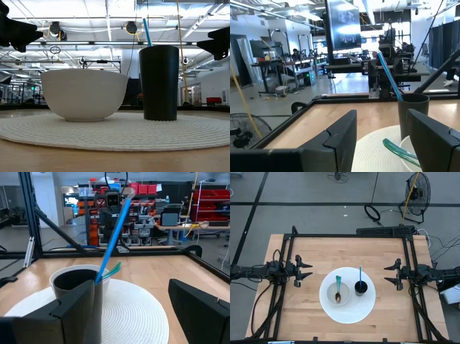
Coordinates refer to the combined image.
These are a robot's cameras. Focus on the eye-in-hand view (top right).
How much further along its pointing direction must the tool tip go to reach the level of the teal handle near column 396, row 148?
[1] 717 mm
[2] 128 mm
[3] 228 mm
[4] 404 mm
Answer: 2
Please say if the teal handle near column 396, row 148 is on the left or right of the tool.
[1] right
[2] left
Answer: 1
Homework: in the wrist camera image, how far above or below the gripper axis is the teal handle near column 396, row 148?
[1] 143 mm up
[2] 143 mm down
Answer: 2
